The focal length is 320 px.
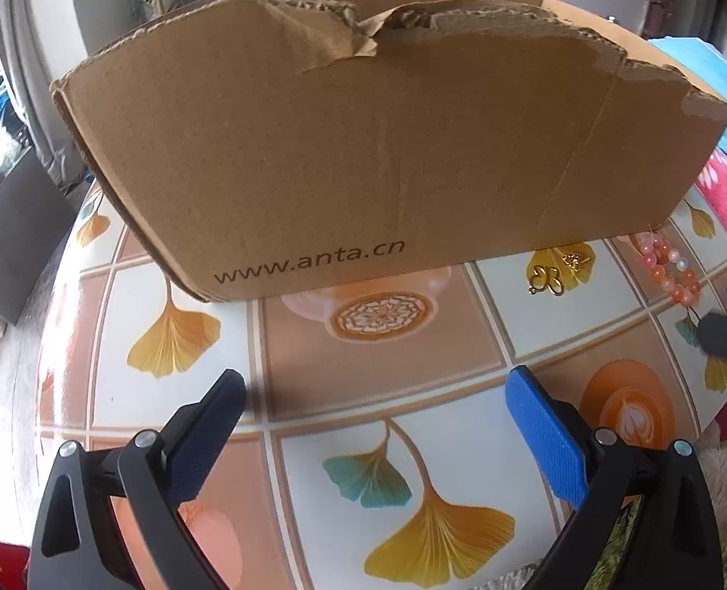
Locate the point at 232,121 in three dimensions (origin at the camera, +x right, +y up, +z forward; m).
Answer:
(-0.032, 0.042, 0.065)

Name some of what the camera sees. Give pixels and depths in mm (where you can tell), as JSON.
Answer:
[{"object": "dark panel", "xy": [4, 244]}, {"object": "bench", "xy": [291, 369], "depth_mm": 121}]

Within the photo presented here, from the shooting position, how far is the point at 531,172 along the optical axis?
96 millimetres

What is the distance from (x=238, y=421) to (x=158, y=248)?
71 mm

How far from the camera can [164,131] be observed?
61 millimetres

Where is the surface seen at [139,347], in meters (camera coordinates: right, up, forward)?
(-0.107, -0.026, 0.124)

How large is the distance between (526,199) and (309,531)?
0.147 meters

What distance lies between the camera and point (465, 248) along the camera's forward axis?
13.2 centimetres

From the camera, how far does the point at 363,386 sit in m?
0.116

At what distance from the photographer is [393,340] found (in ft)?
0.412

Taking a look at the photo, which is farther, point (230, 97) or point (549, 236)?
point (549, 236)

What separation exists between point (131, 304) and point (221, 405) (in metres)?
0.093

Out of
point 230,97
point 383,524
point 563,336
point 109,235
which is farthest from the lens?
point 109,235

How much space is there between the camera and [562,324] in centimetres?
12.4

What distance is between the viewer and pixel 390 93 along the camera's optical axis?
0.066 m

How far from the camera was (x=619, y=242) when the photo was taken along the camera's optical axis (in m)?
0.147

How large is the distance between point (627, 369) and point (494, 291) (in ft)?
0.259

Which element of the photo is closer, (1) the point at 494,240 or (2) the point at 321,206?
(2) the point at 321,206
